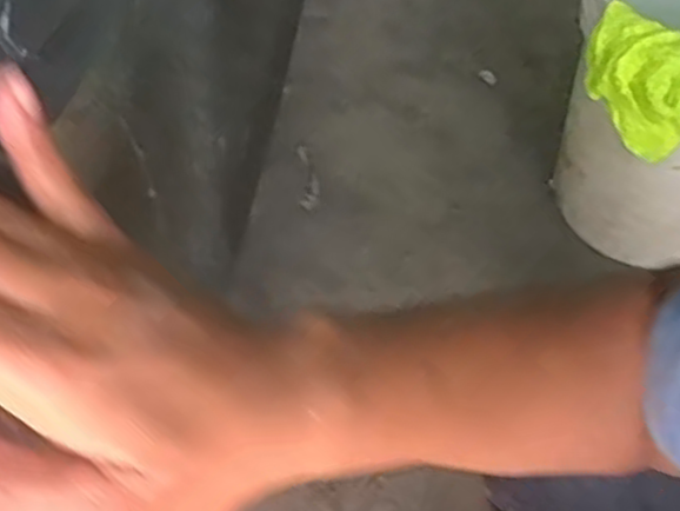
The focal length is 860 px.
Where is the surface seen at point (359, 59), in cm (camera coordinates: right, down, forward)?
(3.4, -33.8, 147.5)

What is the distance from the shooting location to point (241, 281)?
3.855 ft

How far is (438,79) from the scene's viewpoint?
146.2 centimetres

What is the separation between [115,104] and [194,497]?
0.661 feet

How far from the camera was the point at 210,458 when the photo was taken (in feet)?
0.852

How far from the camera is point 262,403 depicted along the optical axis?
273 mm

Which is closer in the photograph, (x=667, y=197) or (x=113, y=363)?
(x=113, y=363)

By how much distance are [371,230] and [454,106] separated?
0.277m

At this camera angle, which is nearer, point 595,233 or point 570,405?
point 570,405

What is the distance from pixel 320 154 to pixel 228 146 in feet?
2.304

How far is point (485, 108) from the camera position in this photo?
1.391 metres

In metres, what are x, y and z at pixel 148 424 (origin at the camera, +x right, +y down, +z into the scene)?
(-0.054, 0.048, 0.249)

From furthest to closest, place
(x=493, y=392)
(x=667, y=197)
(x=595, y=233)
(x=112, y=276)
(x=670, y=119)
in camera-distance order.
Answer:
(x=595, y=233)
(x=667, y=197)
(x=670, y=119)
(x=493, y=392)
(x=112, y=276)

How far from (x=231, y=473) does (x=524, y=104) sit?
3.918ft

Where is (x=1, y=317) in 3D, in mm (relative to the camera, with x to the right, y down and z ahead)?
(-90, 16, 233)

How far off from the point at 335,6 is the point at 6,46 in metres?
1.350

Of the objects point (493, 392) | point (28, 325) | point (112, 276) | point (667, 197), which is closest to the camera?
point (28, 325)

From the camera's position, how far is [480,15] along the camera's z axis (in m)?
1.557

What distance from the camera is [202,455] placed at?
0.258 meters

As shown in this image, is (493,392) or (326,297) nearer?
(493,392)

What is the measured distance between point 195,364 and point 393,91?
1.208 m

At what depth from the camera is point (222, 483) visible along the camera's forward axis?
265mm

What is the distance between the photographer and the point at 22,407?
0.239 m
